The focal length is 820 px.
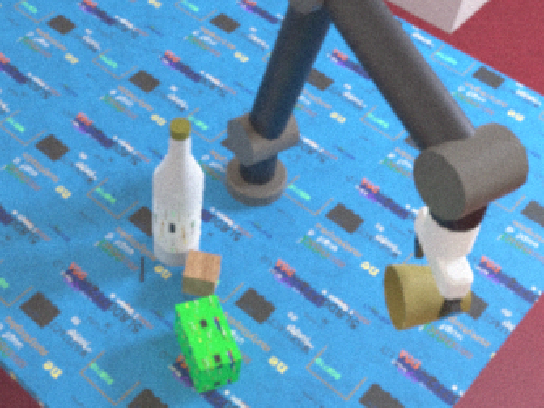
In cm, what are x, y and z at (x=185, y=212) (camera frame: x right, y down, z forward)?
(-13.2, 1.4, 123.7)

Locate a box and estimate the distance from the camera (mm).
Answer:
[208,344], 1183 mm

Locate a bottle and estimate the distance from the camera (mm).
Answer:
(177, 199), 1208 mm

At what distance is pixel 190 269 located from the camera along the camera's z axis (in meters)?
1.287

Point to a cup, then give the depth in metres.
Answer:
(415, 293), 1.083 metres

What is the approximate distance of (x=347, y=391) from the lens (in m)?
1.250

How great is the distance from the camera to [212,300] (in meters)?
1.229

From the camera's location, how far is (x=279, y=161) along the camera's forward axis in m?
1.469

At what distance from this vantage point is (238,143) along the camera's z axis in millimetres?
1357

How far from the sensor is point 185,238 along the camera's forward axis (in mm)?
1292

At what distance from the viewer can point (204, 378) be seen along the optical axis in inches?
46.50

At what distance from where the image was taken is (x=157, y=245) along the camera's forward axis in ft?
4.341

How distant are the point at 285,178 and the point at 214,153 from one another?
0.152 meters

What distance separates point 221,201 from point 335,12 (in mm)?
522

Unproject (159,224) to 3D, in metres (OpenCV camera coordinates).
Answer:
(-0.177, 0.032, 1.272)
